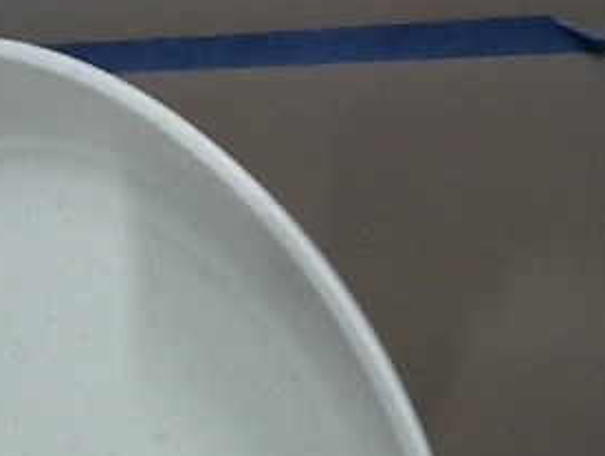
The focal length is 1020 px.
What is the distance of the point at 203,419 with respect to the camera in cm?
18.6

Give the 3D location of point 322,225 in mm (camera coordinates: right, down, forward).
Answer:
(6, -1, 283)

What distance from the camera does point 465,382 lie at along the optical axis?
0.888ft

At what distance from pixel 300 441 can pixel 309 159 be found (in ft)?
0.379

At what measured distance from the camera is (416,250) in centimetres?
27.3

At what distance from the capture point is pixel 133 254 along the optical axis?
0.190 m

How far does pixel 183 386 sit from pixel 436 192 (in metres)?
0.107

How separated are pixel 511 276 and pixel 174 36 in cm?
12.0

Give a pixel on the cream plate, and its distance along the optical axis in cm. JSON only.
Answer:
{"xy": [1, 380], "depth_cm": 20.5}

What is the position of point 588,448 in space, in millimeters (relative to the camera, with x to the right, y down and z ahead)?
(73, 56, 259)

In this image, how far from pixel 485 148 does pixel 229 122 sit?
0.075 meters

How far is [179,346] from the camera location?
187mm

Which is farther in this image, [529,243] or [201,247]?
[529,243]

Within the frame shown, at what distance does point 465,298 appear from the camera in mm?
269

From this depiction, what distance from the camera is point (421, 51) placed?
0.268 metres

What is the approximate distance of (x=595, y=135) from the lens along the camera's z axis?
0.253 meters
